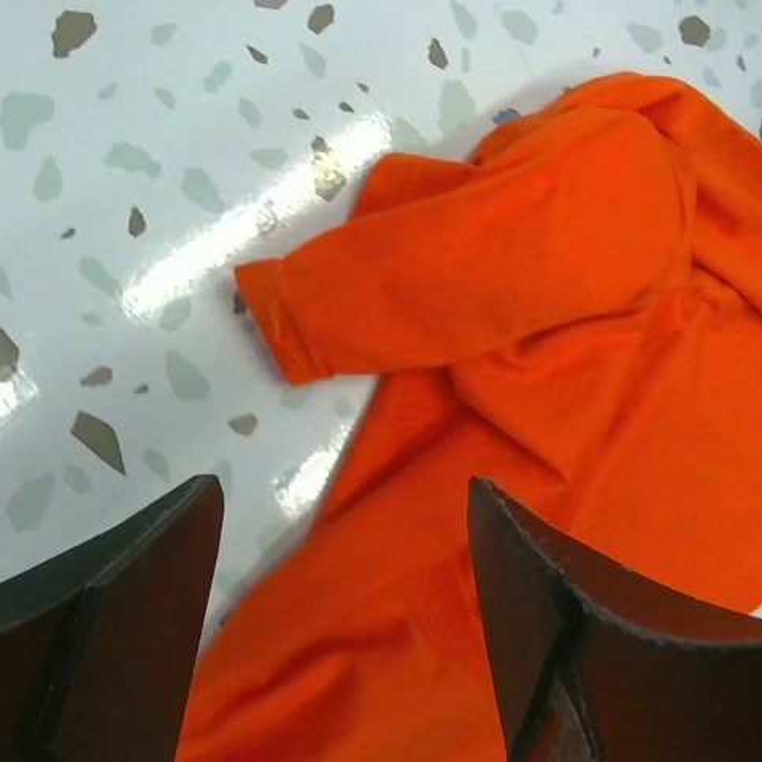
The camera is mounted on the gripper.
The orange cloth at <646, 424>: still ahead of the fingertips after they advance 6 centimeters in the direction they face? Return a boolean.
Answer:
True
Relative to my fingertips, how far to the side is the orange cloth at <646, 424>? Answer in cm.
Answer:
About 14.5 centimeters to the right.
